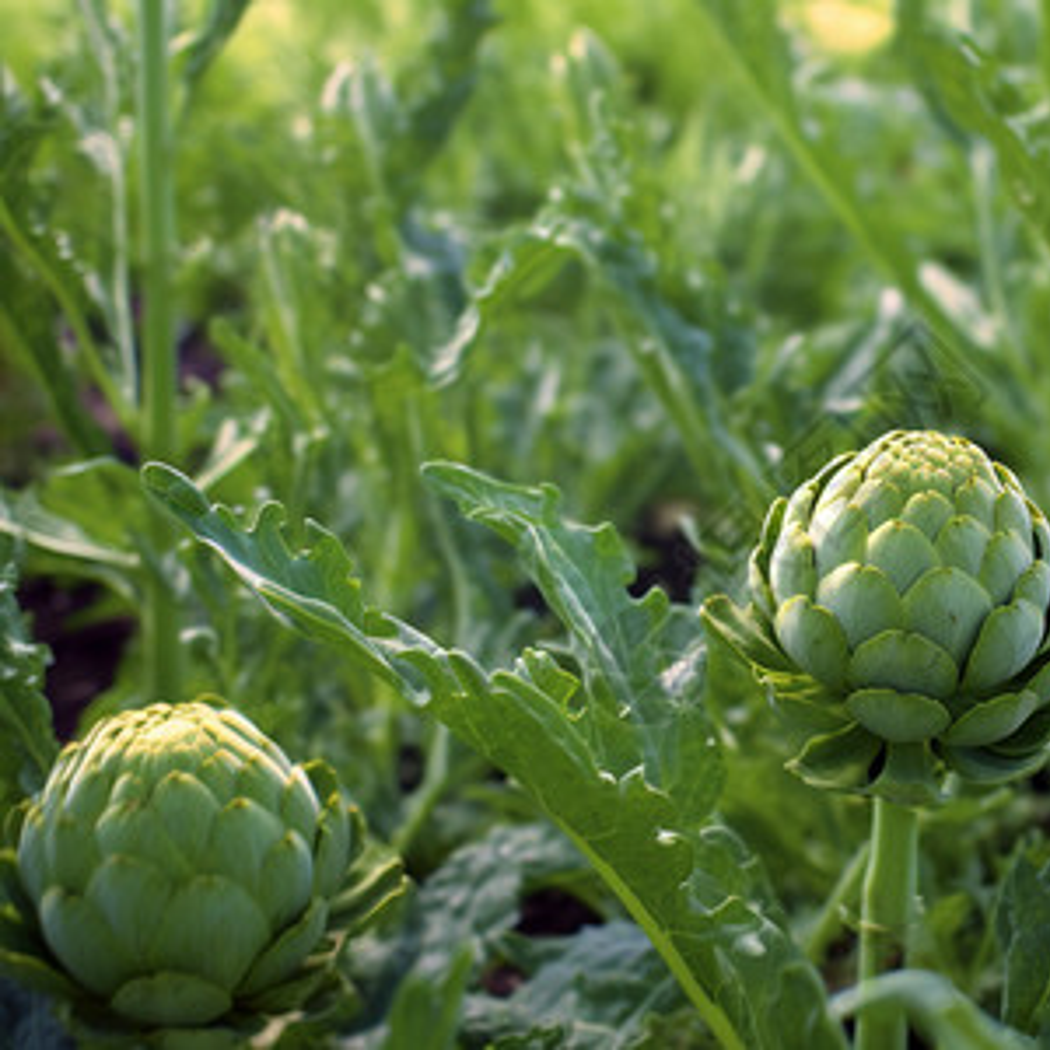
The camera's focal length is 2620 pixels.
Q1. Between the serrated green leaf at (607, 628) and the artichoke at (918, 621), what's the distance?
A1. around 11.7 centimetres

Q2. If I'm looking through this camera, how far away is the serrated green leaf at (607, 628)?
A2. around 69.9 centimetres

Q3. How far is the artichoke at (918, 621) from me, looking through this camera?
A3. around 61.2 centimetres

